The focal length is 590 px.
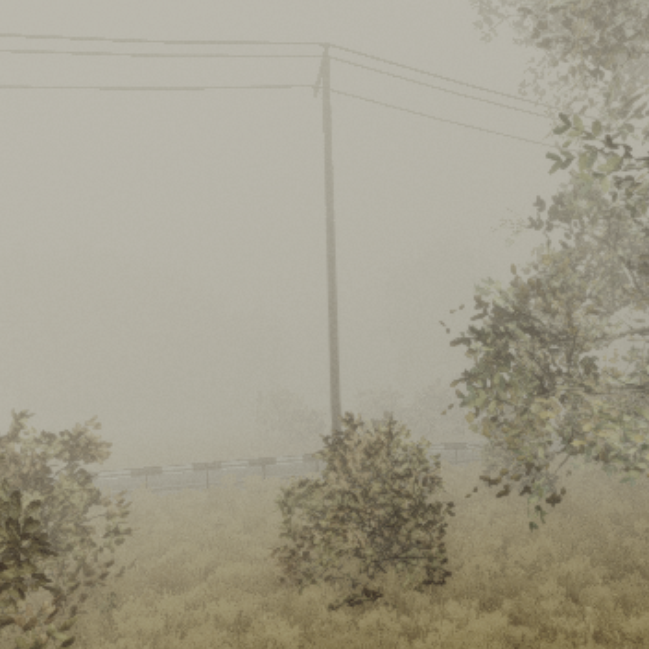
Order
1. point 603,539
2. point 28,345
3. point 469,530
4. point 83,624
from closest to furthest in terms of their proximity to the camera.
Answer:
point 83,624, point 603,539, point 469,530, point 28,345

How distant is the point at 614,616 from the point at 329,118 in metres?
13.8

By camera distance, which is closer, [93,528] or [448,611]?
[448,611]

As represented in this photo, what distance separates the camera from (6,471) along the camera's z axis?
8.53 meters

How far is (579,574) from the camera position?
28.3 feet

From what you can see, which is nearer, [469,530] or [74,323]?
[469,530]

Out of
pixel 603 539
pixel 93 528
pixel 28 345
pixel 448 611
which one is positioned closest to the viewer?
pixel 448 611

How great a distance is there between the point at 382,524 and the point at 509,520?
4067 millimetres

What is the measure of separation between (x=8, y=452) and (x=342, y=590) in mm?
5366

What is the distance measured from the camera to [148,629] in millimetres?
7638

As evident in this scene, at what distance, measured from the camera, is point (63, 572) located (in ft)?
30.1

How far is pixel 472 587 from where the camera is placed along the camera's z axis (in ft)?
28.0

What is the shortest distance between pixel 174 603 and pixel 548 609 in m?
5.24

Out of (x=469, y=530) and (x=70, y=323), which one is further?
(x=70, y=323)

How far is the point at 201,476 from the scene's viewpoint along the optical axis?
75.5 feet
